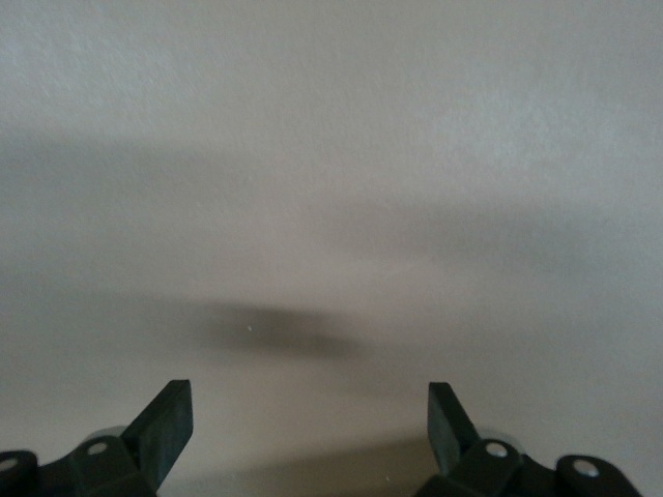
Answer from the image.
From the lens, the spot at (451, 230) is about 21.0 cm away.
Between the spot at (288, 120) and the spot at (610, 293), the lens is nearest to the spot at (288, 120).
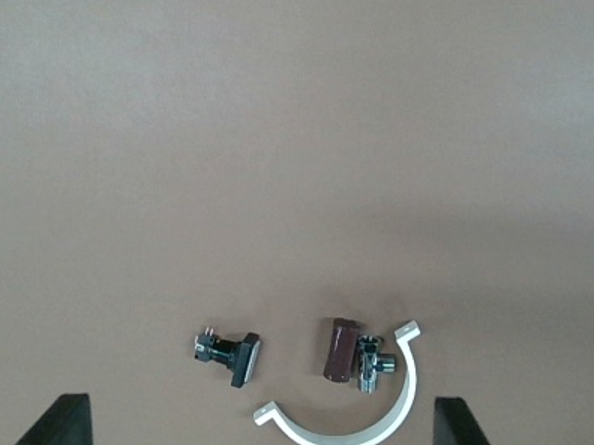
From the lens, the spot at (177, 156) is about 59.0 cm away.
